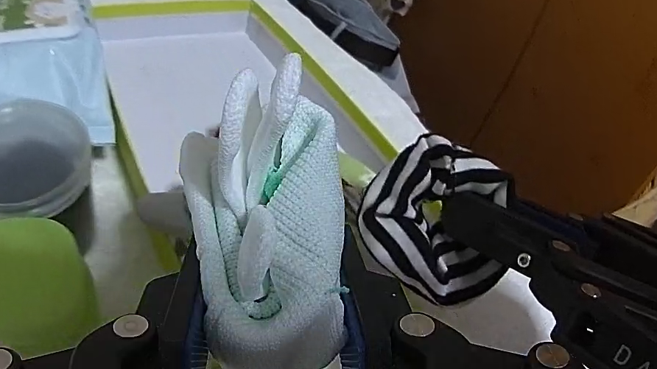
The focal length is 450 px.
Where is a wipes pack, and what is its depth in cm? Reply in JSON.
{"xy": [34, 48], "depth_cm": 22.4}
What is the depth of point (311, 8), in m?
0.752
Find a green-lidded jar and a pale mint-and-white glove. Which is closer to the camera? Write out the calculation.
Green-lidded jar: at (26, 283), depth ≈ 13.3 cm
Pale mint-and-white glove: at (269, 210), depth ≈ 9.3 cm
Depths: 9.3 < 13.3
Answer: pale mint-and-white glove
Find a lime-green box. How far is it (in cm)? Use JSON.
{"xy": [329, 92], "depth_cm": 32.6}
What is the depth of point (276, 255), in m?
0.089
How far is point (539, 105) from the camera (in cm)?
86.0
